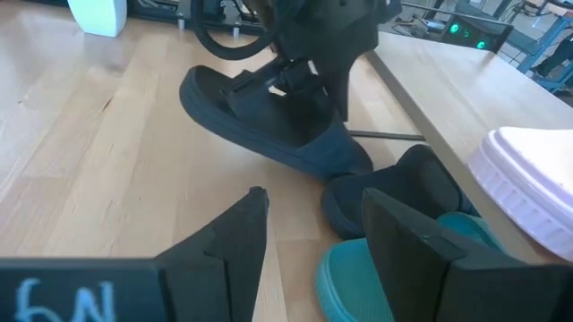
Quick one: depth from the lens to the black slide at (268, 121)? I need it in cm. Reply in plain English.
24.4 cm.

